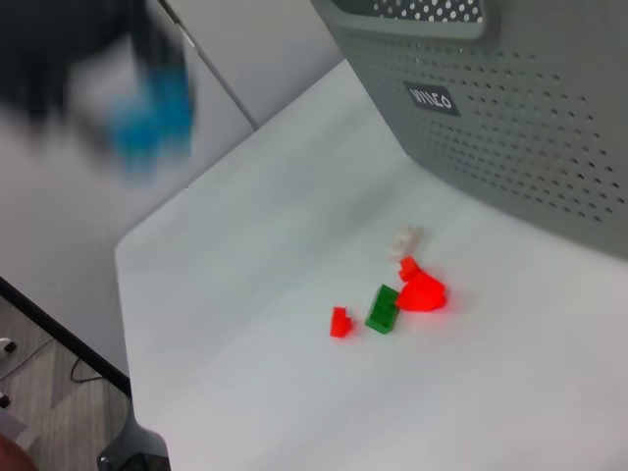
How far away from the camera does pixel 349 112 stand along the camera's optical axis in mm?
693

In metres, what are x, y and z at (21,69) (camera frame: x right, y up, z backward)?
(-0.342, 0.194, -0.687)

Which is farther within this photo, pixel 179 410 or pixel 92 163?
pixel 92 163

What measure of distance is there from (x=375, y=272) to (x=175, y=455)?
0.200 m

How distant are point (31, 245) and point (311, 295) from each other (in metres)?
0.474

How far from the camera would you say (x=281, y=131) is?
0.771 metres

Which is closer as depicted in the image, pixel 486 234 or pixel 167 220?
pixel 486 234

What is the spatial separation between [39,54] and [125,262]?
261mm

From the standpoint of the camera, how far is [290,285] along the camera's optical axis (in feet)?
1.673

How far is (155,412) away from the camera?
1.612 ft

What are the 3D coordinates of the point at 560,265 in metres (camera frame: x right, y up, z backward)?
(0.146, -0.016, -0.363)

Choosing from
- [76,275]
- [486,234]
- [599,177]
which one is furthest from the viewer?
[76,275]

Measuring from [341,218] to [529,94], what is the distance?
270 millimetres

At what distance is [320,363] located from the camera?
0.421 metres

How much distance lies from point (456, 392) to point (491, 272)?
90 mm

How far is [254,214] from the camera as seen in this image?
0.645 meters

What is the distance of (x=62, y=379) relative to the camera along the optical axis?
2.330m

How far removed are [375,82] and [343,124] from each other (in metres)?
0.224

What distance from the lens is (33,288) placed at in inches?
31.67

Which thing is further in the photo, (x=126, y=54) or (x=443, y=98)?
(x=126, y=54)

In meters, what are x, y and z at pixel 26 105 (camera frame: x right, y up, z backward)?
(-0.345, 0.156, -0.705)

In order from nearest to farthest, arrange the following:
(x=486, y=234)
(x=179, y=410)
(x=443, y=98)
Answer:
(x=443, y=98) < (x=486, y=234) < (x=179, y=410)

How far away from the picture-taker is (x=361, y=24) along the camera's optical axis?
14.85 inches
